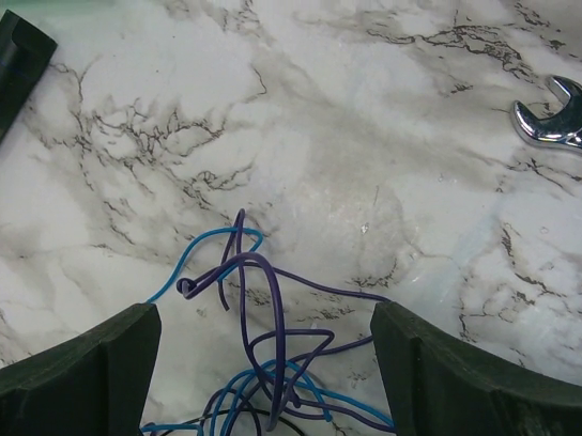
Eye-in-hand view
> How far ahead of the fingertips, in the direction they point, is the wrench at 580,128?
roughly 49 millimeters
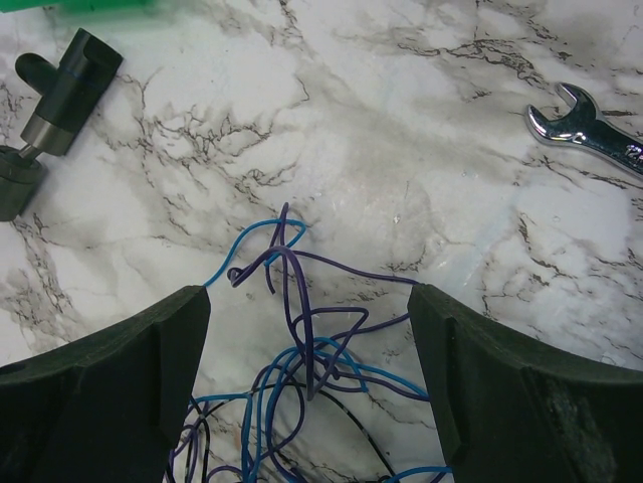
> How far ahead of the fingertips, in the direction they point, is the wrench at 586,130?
roughly 53 millimeters
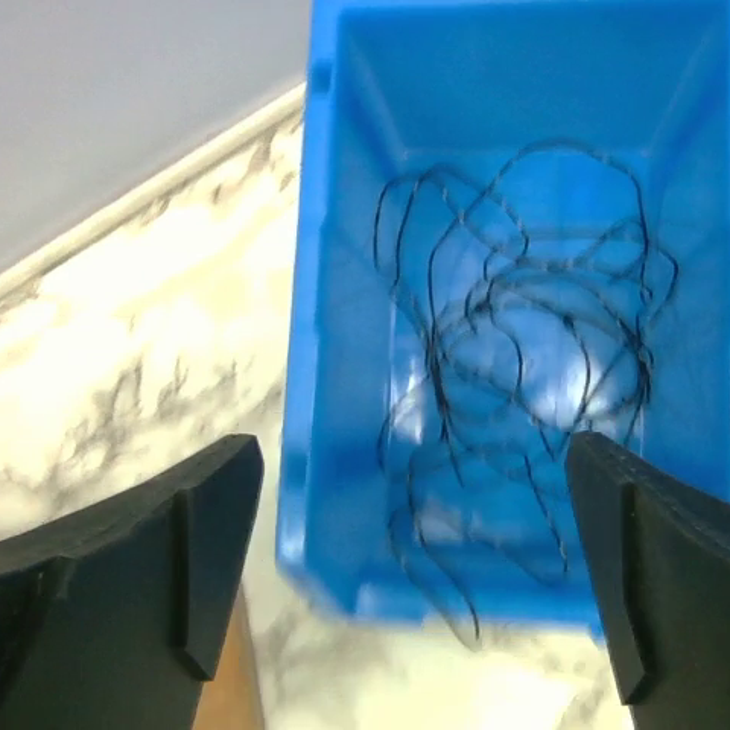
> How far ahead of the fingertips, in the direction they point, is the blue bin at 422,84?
roughly 167 millimeters
